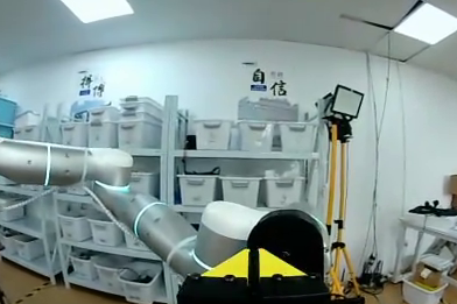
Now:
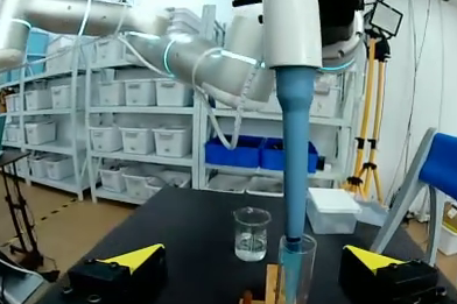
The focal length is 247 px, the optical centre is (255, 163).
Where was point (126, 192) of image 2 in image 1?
[98, 281]
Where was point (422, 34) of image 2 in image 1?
[382, 101]
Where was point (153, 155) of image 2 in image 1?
[123, 247]
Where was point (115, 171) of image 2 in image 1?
[87, 260]
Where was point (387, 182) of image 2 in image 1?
[357, 253]
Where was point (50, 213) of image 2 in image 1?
[25, 296]
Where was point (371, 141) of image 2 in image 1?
[338, 222]
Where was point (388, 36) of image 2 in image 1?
[350, 118]
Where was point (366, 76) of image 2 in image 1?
[329, 162]
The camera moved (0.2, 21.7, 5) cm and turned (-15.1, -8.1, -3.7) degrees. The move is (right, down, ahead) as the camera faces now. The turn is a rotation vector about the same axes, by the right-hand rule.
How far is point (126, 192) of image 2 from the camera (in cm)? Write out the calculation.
Same point in image 1: (98, 281)
Lens distortion: too large to triangulate
Estimated depth ≈ 214.2 cm
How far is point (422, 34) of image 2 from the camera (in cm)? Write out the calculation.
Same point in image 1: (382, 101)
Lens distortion: too large to triangulate
Estimated depth ≈ 196.1 cm
